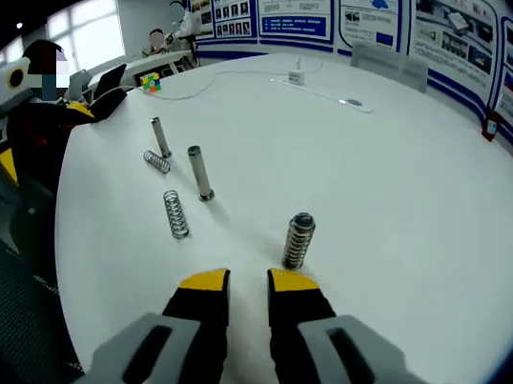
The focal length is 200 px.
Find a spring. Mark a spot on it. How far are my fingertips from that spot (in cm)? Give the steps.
Where the fingertips would meet: pixel (255, 266), depth: about 12.5 cm
Spring: pixel (298, 238), depth: about 11.0 cm
Ahead = object depth - fingertip depth = 11.0 - 12.5 = -1.5 cm
Right of the fingertips: about 2.5 cm
Down from the fingertips: about -2.5 cm
Straight-line distance = sqrt(ahead^2 + right^2 + down^2) = sqrt((-1.5)^2 + 2.5^2 + (-2.5)^2) = 3.8 cm
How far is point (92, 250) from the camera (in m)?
0.148
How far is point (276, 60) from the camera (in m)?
0.805
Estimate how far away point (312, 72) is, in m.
0.608
